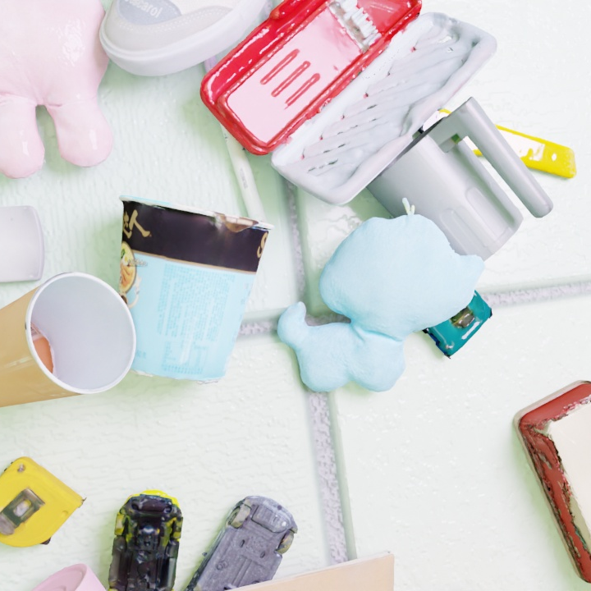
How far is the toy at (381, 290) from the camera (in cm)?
58.0
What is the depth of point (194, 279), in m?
0.488
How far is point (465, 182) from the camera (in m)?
0.542
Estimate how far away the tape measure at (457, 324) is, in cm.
62.9
